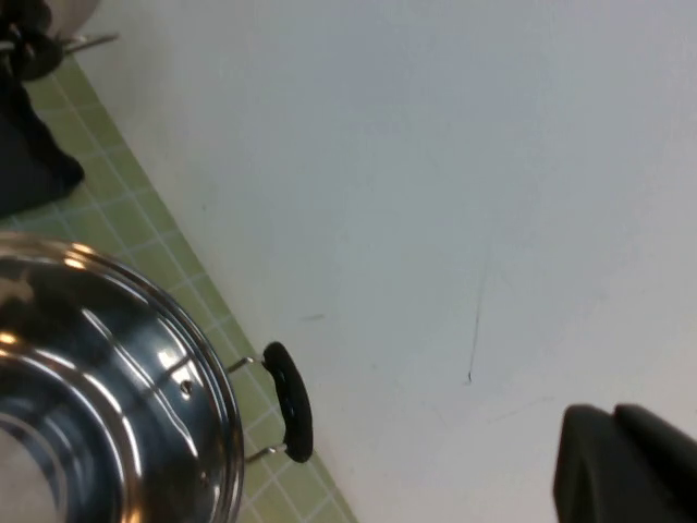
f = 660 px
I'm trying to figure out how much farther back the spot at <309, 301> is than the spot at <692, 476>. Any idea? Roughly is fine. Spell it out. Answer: Forty-nine centimetres.
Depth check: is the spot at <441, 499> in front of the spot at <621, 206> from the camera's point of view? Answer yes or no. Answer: No.
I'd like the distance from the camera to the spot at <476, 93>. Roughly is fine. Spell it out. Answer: Forty-four centimetres.
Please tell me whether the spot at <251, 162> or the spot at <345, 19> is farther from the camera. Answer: The spot at <251, 162>.
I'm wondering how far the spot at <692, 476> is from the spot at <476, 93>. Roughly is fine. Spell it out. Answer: Thirty-eight centimetres.
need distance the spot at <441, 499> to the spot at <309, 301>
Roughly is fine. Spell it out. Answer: Twenty centimetres.
